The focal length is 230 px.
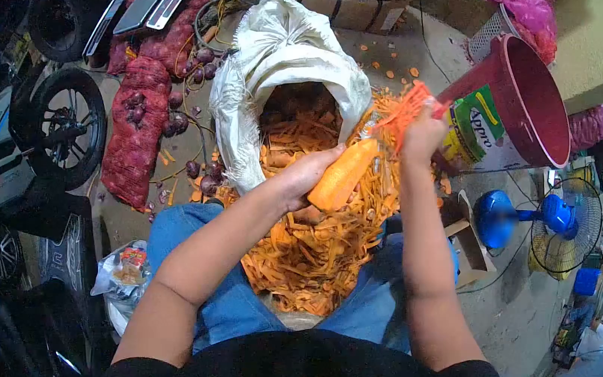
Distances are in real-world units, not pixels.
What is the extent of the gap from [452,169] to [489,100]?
473 millimetres

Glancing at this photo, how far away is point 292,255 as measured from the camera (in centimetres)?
60.1

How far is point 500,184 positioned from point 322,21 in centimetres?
110.6

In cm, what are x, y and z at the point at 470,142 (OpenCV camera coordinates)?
(56.1, -15.2, 61.1)

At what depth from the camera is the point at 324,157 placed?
278mm

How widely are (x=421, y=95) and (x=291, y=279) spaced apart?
22.07 inches

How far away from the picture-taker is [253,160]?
61.9cm

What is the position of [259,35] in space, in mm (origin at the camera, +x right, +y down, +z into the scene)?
(-118, -401, 506)

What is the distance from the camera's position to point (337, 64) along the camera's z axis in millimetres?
451

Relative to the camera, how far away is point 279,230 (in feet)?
2.009

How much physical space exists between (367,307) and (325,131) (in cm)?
50.5

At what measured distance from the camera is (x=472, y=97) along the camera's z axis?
0.509 metres

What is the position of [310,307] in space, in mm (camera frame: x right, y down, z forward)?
(30, 440, 774)

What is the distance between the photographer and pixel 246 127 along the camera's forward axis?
0.613m

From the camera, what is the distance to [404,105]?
0.292 metres

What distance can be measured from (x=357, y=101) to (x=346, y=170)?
310 millimetres

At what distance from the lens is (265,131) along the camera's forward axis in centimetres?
70.7
